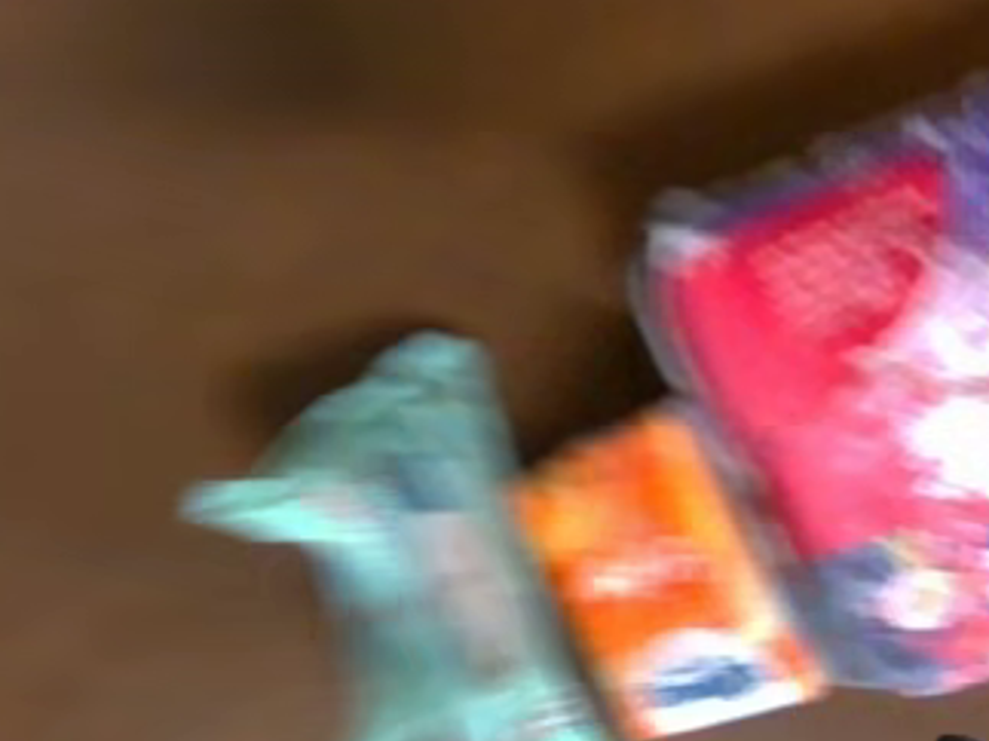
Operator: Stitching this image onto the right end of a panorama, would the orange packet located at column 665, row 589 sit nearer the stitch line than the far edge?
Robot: No.
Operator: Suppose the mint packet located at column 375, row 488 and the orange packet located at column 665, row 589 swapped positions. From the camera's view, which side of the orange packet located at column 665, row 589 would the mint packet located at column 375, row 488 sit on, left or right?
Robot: Right.
